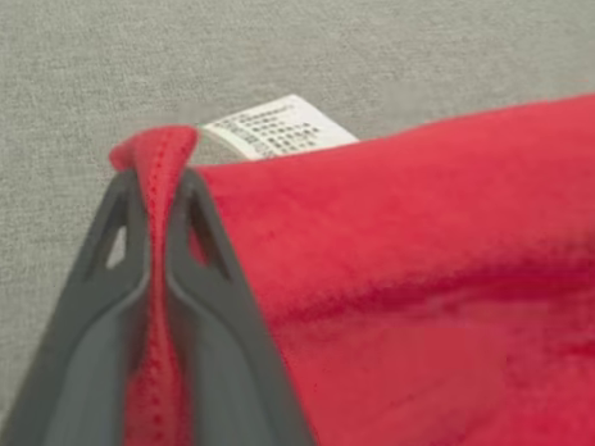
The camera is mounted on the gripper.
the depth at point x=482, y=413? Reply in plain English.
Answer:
In camera coordinates, point x=482, y=413 has a depth of 6.9 in.
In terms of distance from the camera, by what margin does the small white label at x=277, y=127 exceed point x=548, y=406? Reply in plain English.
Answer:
Relative to the camera, the small white label at x=277, y=127 is deeper than point x=548, y=406 by 1.9 in.
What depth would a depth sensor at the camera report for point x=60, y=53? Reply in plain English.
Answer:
The distance from the camera to point x=60, y=53 is 9.5 in.
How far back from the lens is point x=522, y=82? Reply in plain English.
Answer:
Point x=522, y=82 appears at a camera distance of 10.9 in.
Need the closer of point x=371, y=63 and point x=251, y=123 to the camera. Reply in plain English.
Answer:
Of point x=251, y=123 and point x=371, y=63, the one nearer the lens is point x=251, y=123.
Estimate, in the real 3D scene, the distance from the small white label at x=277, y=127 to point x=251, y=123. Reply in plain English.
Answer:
As the crow flies, the small white label at x=277, y=127 to point x=251, y=123 is 0.4 in.
